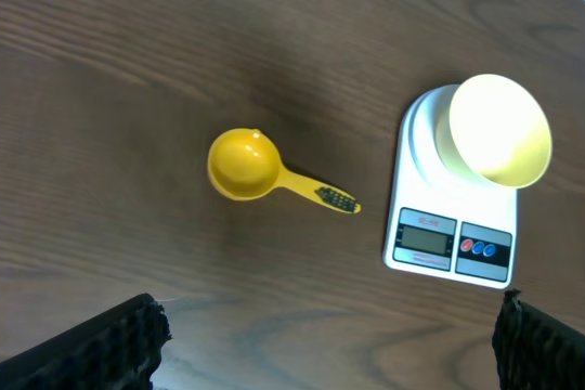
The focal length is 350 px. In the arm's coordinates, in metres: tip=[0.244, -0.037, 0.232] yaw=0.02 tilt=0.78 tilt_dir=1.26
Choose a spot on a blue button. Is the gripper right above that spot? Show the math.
Blue button: at (490, 249)
Where the gripper would land: (250, 301)
Offset right in the picture: about 0.249 m
Offset up in the picture: about 0.054 m
Picture right, in the arm's axes = (cos(yaw), sin(yaw)) = (cos(0.02), sin(0.02)) = (1.000, 0.020)
Picture up, in the arm's axes = (-sin(yaw), cos(yaw)) = (-0.020, 1.000)
Move = offset right * picture right + offset up * picture up = 0.249 * (1.000, 0.020) + 0.054 * (-0.020, 1.000) = (0.248, 0.059) m
Target = tip + move = (0.244, -0.037) + (0.248, 0.059) = (0.492, 0.022) m
Distance to move = sqrt(0.248^2 + 0.059^2) = 0.255 m
Lined up (within 0.02 m)? 0.255 >= 0.02, so no
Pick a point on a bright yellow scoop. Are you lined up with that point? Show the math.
Bright yellow scoop: at (247, 171)
Where the gripper would land: (250, 301)
Offset right in the picture: about -0.013 m
Offset up in the picture: about 0.113 m
Picture right, in the arm's axes = (cos(yaw), sin(yaw)) = (cos(0.02), sin(0.02)) = (1.000, 0.020)
Picture up, in the arm's axes = (-sin(yaw), cos(yaw)) = (-0.020, 1.000)
Move = offset right * picture right + offset up * picture up = -0.013 * (1.000, 0.020) + 0.113 * (-0.020, 1.000) = (-0.015, 0.113) m
Target = tip + move = (0.244, -0.037) + (-0.015, 0.113) = (0.229, 0.076) m
Distance to move = sqrt((-0.015)^2 + 0.113^2) = 0.114 m
Lined up (within 0.02 m)? 0.114 >= 0.02, so no
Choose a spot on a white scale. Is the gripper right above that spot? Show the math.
White scale: at (452, 216)
Where the gripper would land: (250, 301)
Offset right in the picture: about 0.201 m
Offset up in the picture: about 0.087 m
Picture right, in the arm's axes = (cos(yaw), sin(yaw)) = (cos(0.02), sin(0.02)) = (1.000, 0.020)
Picture up, in the arm's axes = (-sin(yaw), cos(yaw)) = (-0.020, 1.000)
Move = offset right * picture right + offset up * picture up = 0.201 * (1.000, 0.020) + 0.087 * (-0.020, 1.000) = (0.199, 0.091) m
Target = tip + move = (0.244, -0.037) + (0.199, 0.091) = (0.443, 0.054) m
Distance to move = sqrt(0.199^2 + 0.091^2) = 0.219 m
Lined up (within 0.02 m)? 0.219 >= 0.02, so no
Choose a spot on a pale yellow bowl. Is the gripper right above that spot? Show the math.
Pale yellow bowl: at (493, 130)
Where the gripper would land: (250, 301)
Offset right in the picture: about 0.244 m
Offset up in the picture: about 0.180 m
Picture right, in the arm's axes = (cos(yaw), sin(yaw)) = (cos(0.02), sin(0.02)) = (1.000, 0.020)
Picture up, in the arm's axes = (-sin(yaw), cos(yaw)) = (-0.020, 1.000)
Move = offset right * picture right + offset up * picture up = 0.244 * (1.000, 0.020) + 0.180 * (-0.020, 1.000) = (0.240, 0.185) m
Target = tip + move = (0.244, -0.037) + (0.240, 0.185) = (0.484, 0.148) m
Distance to move = sqrt(0.240^2 + 0.185^2) = 0.303 m
Lined up (within 0.02 m)? 0.303 >= 0.02, so no
